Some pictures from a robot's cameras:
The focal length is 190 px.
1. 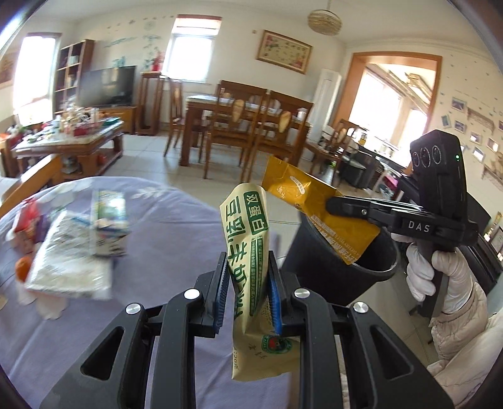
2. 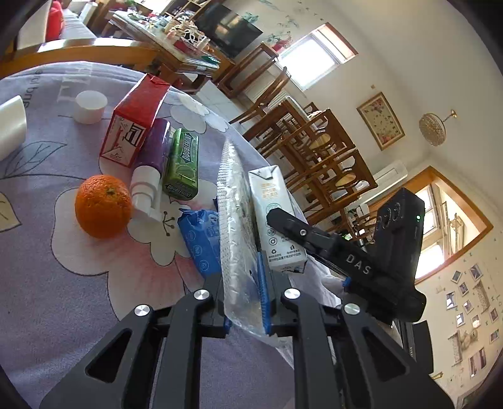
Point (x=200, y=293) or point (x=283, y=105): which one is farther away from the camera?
Point (x=283, y=105) lies farther out.
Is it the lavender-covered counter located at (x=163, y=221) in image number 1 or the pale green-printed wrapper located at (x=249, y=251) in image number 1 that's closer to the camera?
the pale green-printed wrapper
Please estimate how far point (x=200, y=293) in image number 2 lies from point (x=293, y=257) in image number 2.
I get 73 mm.
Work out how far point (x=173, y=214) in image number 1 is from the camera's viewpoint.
Looks like 268 mm.
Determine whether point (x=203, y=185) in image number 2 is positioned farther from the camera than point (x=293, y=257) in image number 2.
Yes
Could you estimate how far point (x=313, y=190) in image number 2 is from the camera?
Close to 1811 mm.
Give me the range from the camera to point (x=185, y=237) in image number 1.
It's 238 mm away.
